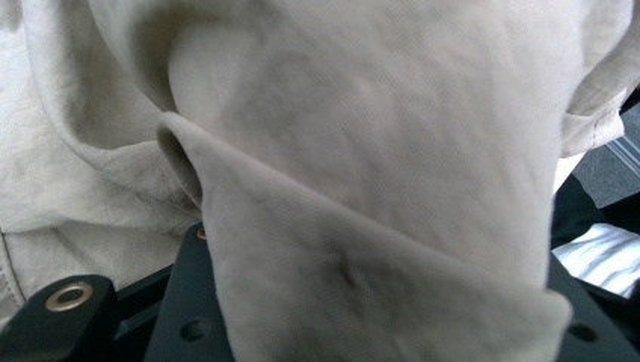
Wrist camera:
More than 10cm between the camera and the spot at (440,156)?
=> no
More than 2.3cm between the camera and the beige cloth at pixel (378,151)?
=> yes
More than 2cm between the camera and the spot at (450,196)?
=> yes
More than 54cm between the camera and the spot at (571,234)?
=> no
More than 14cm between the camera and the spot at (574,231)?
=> yes
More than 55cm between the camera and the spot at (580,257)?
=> no
